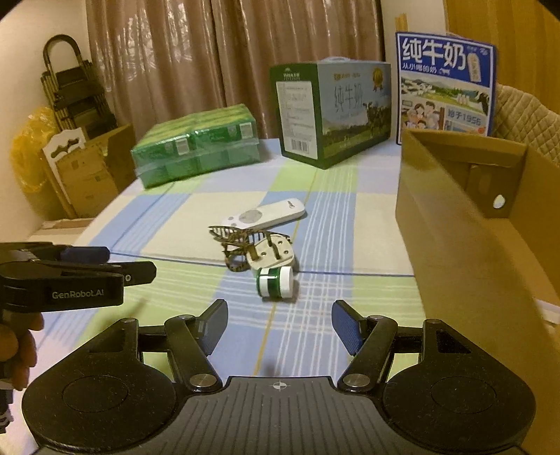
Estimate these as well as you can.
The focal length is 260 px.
Please compare pixel (175, 203) and pixel (460, 432) and say which is nearer to the camera. pixel (460, 432)
Please compare pixel (201, 325) and pixel (388, 67) and say which is nearer to the camera. pixel (201, 325)
Please compare pixel (273, 290) and pixel (123, 110) and say which is nearer to the camera. pixel (273, 290)
What distance separates pixel (71, 339) from the camera, in centimeters? Just the number. 23
Quick check: how far is pixel (71, 339) from pixel (273, 290), in centimeters? Just the number. 26
